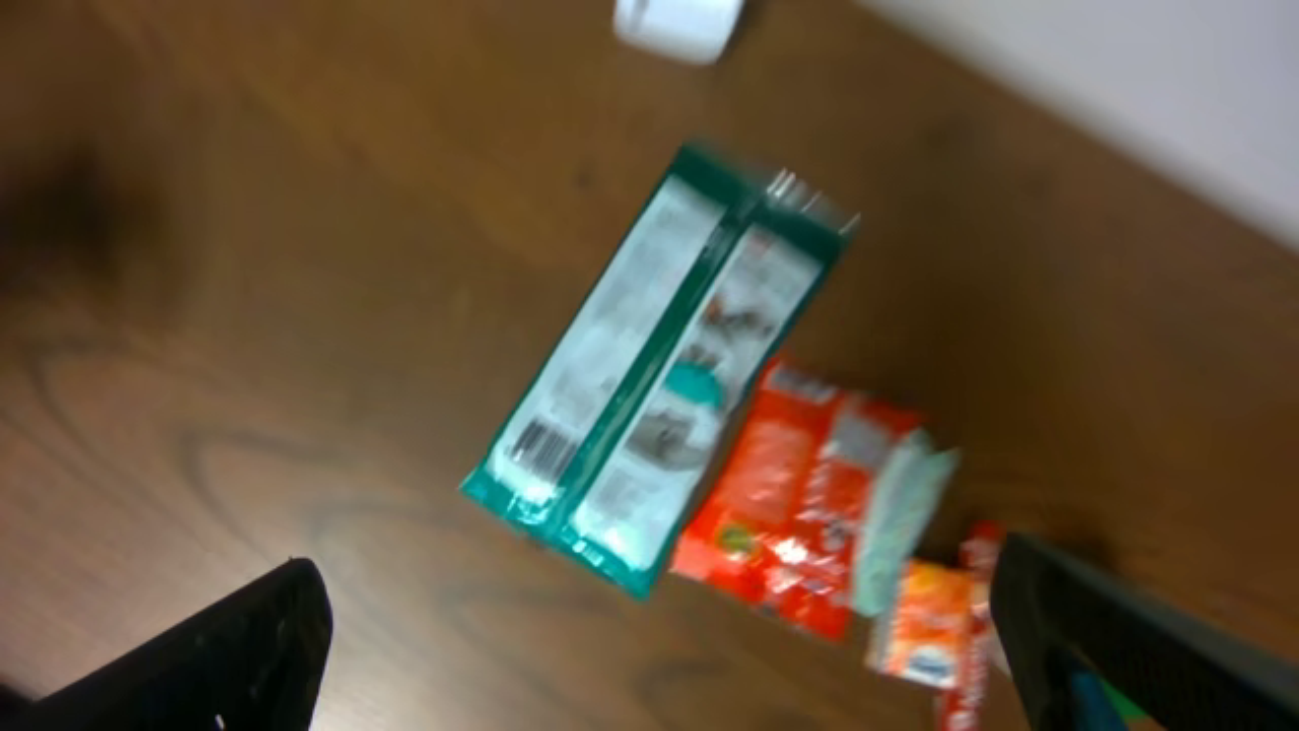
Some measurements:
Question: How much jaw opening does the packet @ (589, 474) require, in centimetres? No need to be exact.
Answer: 12

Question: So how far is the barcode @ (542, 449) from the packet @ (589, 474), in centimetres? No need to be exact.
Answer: 3

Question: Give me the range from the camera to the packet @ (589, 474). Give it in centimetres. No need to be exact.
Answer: 43

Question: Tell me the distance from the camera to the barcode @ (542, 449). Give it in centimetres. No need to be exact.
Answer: 43

